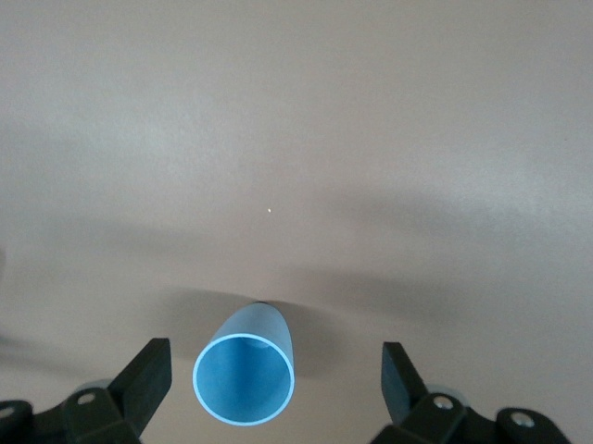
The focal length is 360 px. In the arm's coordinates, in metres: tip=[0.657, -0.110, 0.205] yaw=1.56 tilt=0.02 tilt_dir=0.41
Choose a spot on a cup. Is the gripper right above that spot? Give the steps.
Cup: pixel (245, 374)
Where the gripper would land: (288, 265)
Offset right in the picture ≈ -0.044 m
Offset up in the picture ≈ -0.097 m
Picture right, in the arm's axes = (cos(yaw), sin(yaw)) = (cos(1.56), sin(1.56)) = (0.011, 1.000)
Picture up, in the arm's axes = (-sin(yaw), cos(yaw)) = (-1.000, 0.011)
Move = offset right * picture right + offset up * picture up = -0.044 * (0.011, 1.000) + (-0.097) * (-1.000, 0.011) = (0.097, -0.045) m
New position = tip + move = (0.657, -0.110) + (0.097, -0.045) = (0.754, -0.155) m
Length of the move = sqrt(0.097^2 + (-0.045)^2) = 0.107 m
Lined up (within 0.02 m)? 0.107 >= 0.02, so no
